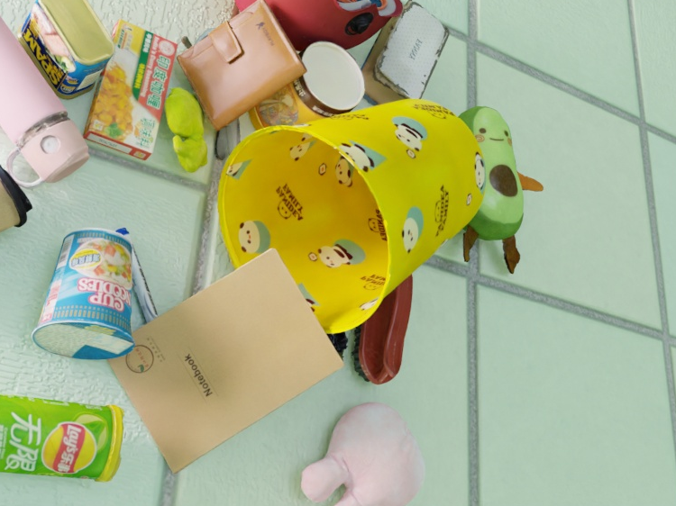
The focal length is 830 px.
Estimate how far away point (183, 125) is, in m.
0.951
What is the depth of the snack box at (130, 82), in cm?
96.0
